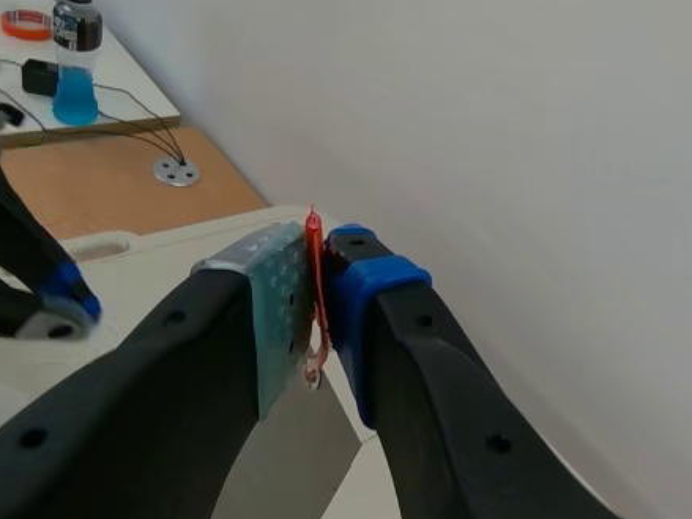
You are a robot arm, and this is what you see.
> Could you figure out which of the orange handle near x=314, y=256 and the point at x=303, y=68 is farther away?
point at x=303, y=68
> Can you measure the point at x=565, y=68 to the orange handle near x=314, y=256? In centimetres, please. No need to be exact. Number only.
52
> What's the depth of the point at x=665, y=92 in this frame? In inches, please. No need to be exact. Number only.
20
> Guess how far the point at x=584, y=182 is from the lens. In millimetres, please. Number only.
585
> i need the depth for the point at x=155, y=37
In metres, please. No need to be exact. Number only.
1.15
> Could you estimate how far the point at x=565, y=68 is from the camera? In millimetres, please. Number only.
565
